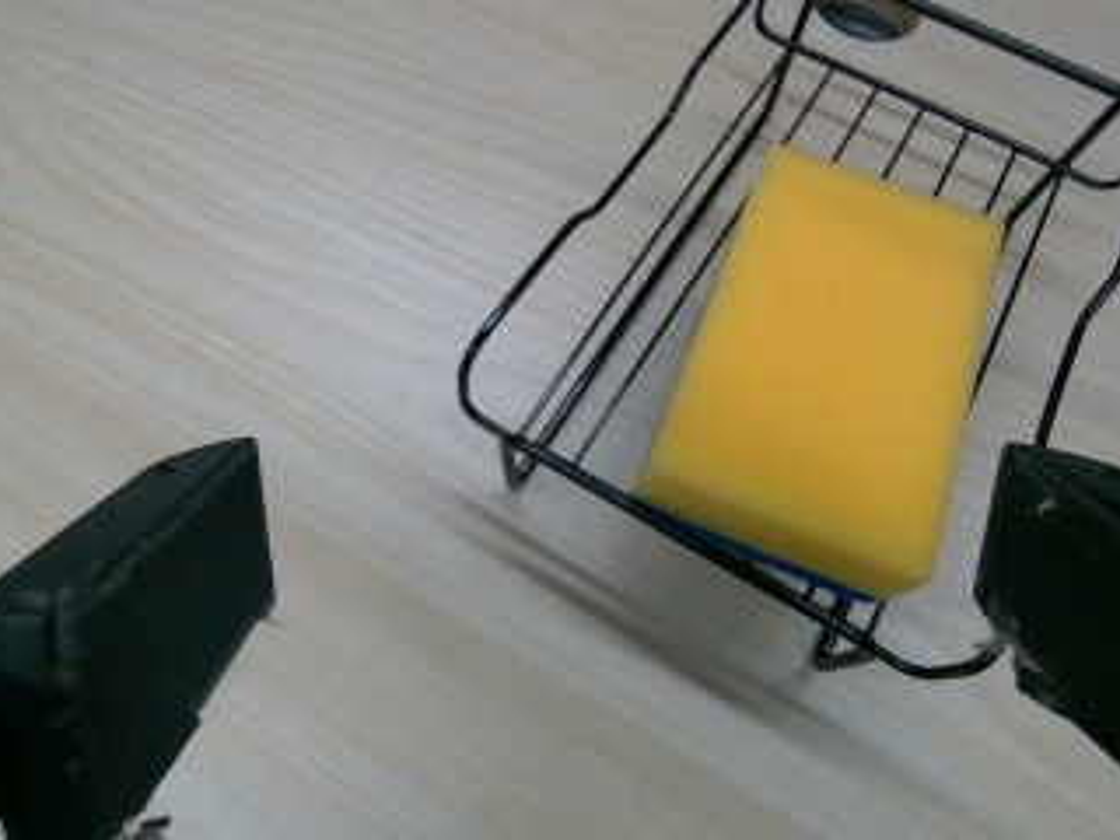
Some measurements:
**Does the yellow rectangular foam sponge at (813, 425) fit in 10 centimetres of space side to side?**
Yep.

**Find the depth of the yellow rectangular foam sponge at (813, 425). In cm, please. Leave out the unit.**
18.3

